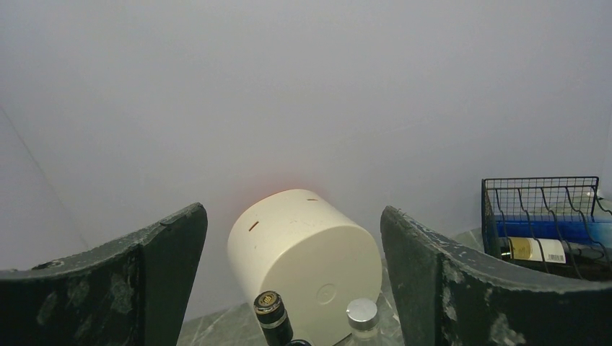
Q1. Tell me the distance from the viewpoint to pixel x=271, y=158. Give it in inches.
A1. 24.2 inches

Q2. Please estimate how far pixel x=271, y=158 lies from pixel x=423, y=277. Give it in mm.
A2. 532 millimetres

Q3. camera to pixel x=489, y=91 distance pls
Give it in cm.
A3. 65.2 centimetres

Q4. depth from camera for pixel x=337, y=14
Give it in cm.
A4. 55.0 centimetres

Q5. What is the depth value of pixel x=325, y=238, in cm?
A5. 46.4 centimetres

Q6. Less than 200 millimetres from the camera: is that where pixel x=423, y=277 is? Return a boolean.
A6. True

